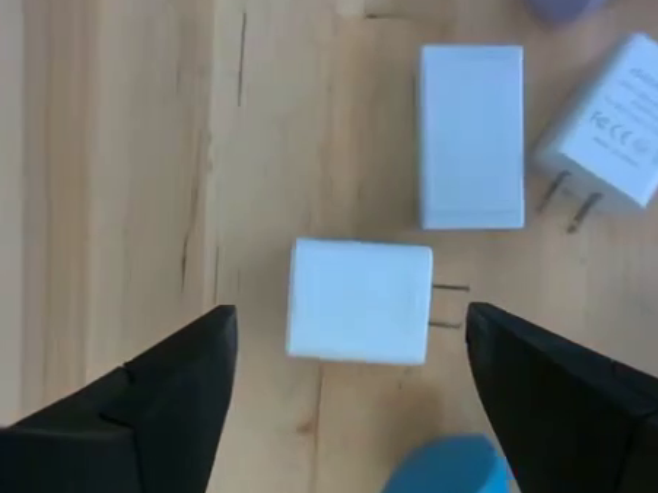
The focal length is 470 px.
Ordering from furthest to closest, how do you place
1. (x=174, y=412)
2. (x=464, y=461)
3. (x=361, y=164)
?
(x=361, y=164) > (x=464, y=461) > (x=174, y=412)

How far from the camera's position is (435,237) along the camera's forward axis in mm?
176

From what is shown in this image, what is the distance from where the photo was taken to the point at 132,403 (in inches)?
2.49

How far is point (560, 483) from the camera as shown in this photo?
2.92 inches

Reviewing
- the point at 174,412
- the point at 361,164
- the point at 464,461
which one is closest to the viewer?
the point at 174,412

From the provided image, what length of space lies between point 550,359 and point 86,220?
167 millimetres

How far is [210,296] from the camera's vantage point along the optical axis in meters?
0.178

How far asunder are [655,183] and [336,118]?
108 millimetres

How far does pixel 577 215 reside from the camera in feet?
0.576

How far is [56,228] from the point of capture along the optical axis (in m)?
0.179

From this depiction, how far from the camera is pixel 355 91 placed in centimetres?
17.7

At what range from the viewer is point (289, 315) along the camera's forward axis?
0.152m

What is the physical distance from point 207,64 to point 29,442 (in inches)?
6.40

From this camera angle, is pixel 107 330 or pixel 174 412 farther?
pixel 107 330

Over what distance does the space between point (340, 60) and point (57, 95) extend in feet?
0.357

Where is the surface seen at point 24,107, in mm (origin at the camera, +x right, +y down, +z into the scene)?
(-117, -54, 179)

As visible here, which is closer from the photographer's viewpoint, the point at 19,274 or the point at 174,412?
the point at 174,412

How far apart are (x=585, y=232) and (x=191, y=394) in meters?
0.155

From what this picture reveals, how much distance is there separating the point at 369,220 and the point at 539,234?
6.2 centimetres

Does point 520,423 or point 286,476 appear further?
point 286,476

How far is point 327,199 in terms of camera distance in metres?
0.177

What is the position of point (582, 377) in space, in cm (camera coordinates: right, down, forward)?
(3.7, 1.9, 7.0)

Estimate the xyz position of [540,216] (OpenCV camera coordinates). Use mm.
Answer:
(77, -11, 176)
